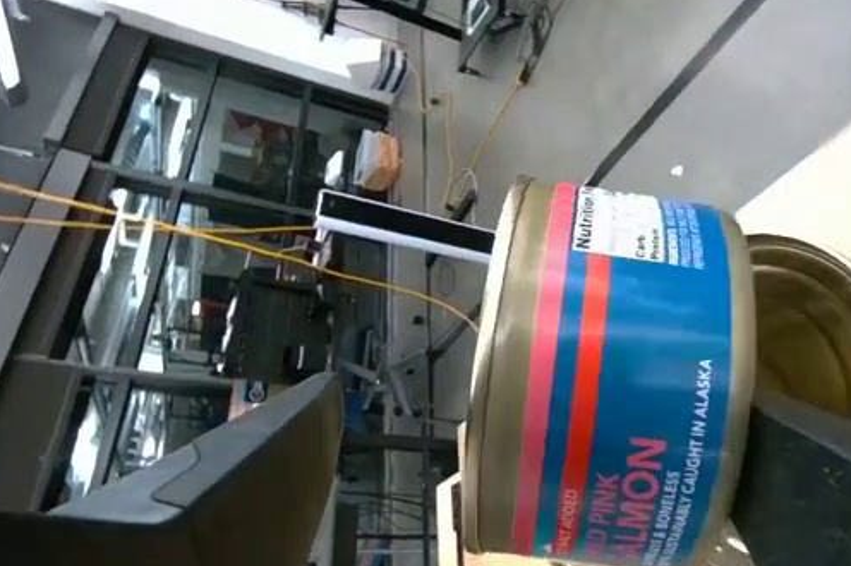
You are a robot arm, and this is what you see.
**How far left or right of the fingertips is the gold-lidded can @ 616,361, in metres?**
Right 0.011 metres

